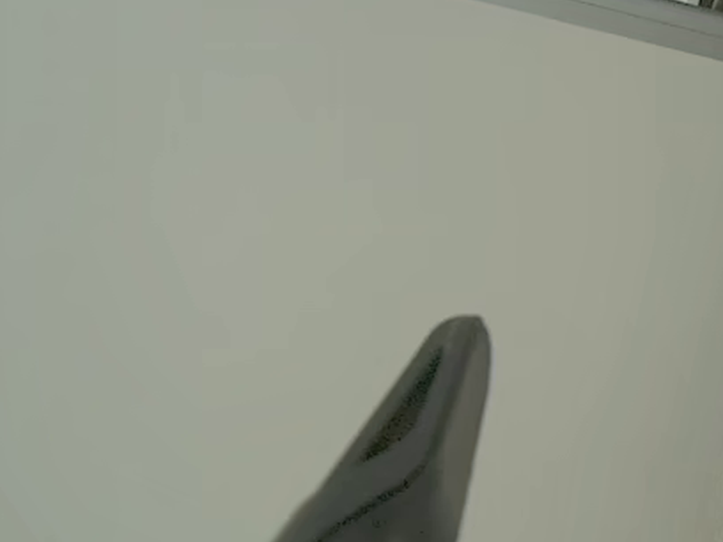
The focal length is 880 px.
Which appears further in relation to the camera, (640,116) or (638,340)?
(638,340)

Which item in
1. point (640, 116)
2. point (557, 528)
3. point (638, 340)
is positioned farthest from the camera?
point (557, 528)

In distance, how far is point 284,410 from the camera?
945 mm

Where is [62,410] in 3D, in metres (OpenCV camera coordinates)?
(-0.276, 0.132, 1.002)

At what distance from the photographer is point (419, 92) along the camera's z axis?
73.4 cm

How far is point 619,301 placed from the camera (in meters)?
0.79

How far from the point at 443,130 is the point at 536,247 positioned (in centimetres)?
13.3

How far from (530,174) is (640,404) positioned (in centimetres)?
26.8

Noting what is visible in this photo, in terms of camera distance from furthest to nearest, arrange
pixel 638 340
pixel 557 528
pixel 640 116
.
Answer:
pixel 557 528
pixel 638 340
pixel 640 116

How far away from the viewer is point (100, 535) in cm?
109.0

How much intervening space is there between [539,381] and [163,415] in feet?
1.22

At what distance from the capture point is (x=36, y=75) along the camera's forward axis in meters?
0.81

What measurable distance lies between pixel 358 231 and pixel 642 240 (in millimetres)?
250

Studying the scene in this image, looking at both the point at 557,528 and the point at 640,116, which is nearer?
the point at 640,116

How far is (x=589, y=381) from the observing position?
843mm

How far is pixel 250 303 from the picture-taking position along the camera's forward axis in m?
0.89

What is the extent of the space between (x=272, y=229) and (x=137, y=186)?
0.12 m

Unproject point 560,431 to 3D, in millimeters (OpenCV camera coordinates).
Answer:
(194, 162, 882)

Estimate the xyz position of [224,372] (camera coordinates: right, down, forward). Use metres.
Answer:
(-0.122, 0.095, 0.936)

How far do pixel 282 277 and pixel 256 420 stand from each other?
0.17m

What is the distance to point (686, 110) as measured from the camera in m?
0.68

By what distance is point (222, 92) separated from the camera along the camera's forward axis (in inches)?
30.71
